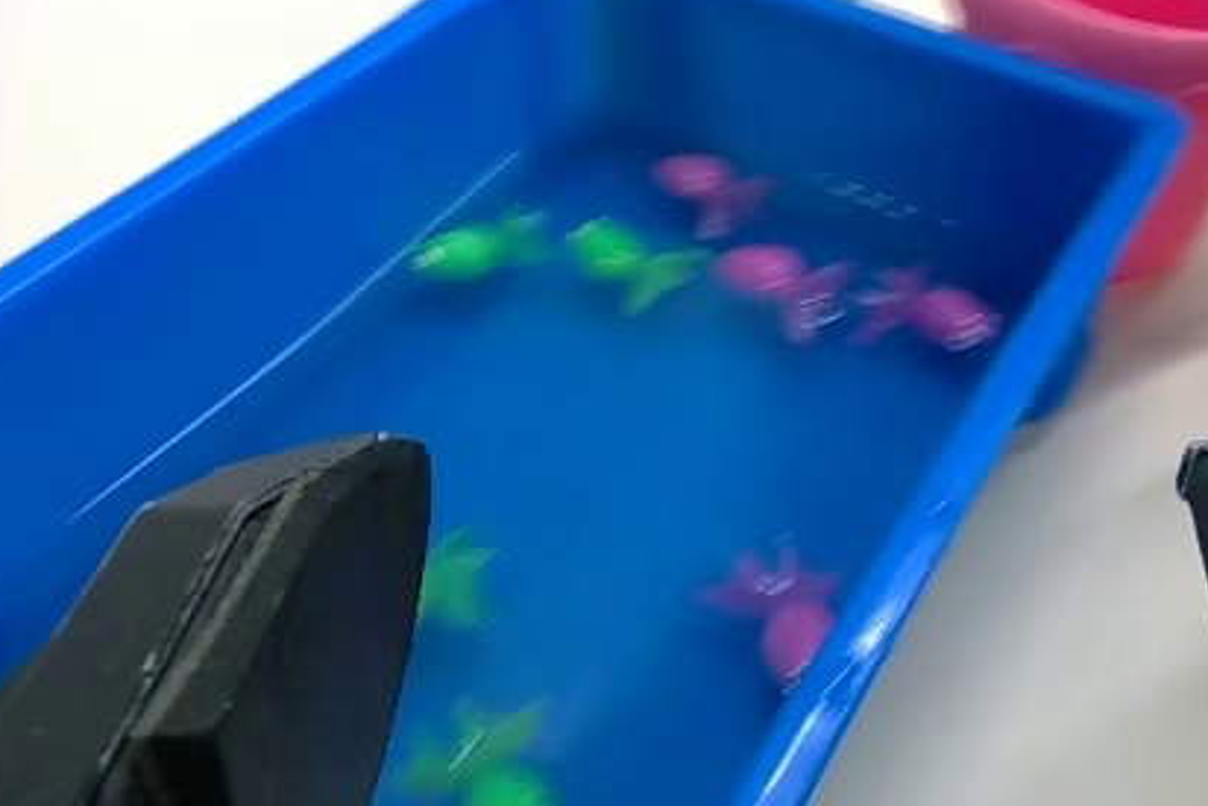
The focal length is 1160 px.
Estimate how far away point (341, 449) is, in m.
0.084
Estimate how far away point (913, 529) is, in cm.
21.2
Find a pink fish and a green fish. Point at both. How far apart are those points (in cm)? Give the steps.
Pink fish: at (769, 274), depth ≈ 34.4 cm
Green fish: at (614, 253), depth ≈ 34.5 cm
Gap in the image plane ≈ 4.7 cm
Depth gap = 34.5 - 34.4 = 0.1 cm
Distance = √(gap in the image plane² + depth gap²) = √(4.7² + 0.1²) = 4.7 cm
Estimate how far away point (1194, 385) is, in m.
0.346
